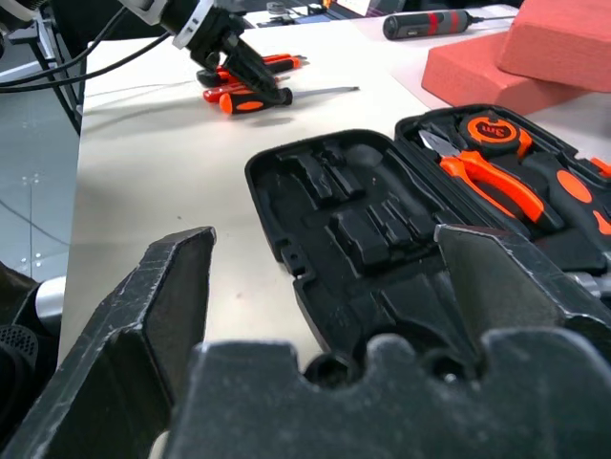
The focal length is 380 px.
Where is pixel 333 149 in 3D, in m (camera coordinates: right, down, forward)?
(0.028, -0.067, 0.325)

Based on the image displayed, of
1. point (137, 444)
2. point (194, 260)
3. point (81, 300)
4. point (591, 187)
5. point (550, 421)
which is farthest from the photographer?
point (591, 187)

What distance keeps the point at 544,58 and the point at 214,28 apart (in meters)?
0.316

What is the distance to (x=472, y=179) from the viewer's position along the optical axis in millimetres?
313

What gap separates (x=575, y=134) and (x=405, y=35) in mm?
282

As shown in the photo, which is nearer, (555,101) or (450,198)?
(450,198)

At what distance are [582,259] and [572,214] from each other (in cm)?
3.9

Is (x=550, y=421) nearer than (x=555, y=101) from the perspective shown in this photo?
Yes

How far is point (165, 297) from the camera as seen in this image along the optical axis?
0.214 feet

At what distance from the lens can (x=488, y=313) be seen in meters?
0.077

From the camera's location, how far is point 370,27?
647mm

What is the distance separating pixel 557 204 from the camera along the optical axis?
0.908 feet

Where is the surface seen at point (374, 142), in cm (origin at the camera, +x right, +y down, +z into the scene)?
(6.5, -7.6, 33.7)

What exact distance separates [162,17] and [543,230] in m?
0.366

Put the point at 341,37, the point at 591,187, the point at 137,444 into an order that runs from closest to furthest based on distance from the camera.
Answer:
the point at 137,444
the point at 591,187
the point at 341,37

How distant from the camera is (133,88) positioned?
449 millimetres

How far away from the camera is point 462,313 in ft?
0.296

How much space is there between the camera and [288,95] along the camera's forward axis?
0.420 m

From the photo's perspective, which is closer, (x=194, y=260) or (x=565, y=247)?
(x=194, y=260)

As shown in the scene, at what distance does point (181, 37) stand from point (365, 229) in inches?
9.82

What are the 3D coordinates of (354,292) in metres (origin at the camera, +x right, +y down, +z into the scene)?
(0.033, 0.039, 0.231)

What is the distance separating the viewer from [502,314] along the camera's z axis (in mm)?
72

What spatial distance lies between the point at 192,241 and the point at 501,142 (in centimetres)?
32.3
